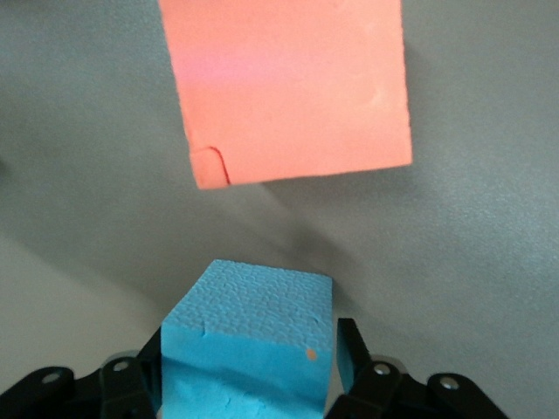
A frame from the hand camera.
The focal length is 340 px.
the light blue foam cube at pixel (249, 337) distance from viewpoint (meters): 0.114
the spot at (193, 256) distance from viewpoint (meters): 0.172
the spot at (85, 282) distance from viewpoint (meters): 0.184
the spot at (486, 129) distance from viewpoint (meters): 0.142
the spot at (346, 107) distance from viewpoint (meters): 0.090
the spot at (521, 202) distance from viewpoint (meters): 0.147
